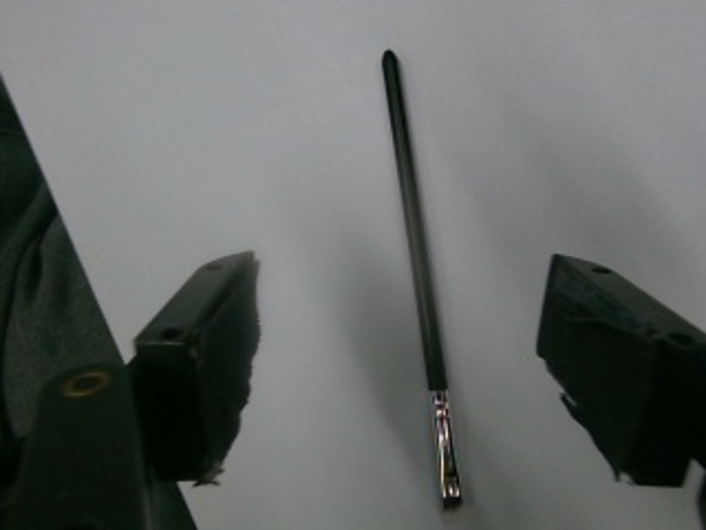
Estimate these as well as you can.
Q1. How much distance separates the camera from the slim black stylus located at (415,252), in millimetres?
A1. Estimated at 154 millimetres.

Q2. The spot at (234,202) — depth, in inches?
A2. Roughly 6.6 inches from the viewpoint.

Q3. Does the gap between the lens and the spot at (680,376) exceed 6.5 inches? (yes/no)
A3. no

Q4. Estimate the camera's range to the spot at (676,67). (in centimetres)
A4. Roughly 15.3 centimetres from the viewpoint.

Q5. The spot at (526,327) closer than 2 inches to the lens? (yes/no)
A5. no

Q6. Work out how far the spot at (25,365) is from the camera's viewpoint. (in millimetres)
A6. It's 225 millimetres away.

